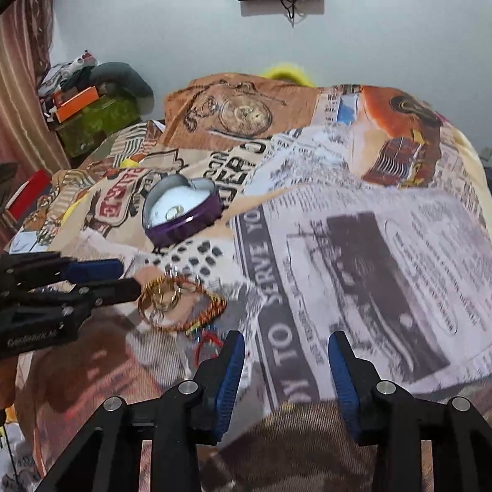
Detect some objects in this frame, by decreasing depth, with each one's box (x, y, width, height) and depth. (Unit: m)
green storage box: [55, 95, 85, 63]; 1.182 m
purple heart-shaped box: [142, 174, 81, 73]; 0.270 m
red bracelet: [194, 331, 29, 37]; 0.166 m

